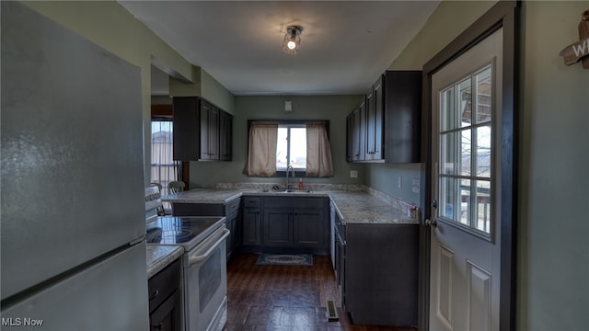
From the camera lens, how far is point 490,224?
51.3 inches

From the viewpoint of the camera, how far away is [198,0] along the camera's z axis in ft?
6.25

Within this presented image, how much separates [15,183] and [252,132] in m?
4.22

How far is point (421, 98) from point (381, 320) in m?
1.79

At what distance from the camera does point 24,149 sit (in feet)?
1.78

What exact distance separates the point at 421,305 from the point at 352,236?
2.33 ft

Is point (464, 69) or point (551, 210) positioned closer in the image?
point (551, 210)

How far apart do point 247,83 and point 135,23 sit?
194 cm

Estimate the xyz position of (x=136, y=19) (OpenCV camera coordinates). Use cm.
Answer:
(-125, -116, 219)

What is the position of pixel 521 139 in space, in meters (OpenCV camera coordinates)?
(0.90, -0.10, 1.10)

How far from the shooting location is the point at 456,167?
1668 millimetres

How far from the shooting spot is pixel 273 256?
410 centimetres

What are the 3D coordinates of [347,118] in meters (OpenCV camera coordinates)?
(0.88, -0.79, 4.58)

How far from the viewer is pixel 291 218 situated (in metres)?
4.09

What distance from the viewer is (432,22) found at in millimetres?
2055

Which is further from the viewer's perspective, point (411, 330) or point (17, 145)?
point (411, 330)

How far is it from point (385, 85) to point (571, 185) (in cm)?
149

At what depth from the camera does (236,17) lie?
7.02 feet

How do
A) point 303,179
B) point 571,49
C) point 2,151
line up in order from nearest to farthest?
point 2,151
point 571,49
point 303,179

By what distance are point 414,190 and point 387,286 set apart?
0.82 meters

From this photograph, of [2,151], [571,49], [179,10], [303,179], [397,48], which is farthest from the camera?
[303,179]

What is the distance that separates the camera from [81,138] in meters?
0.68
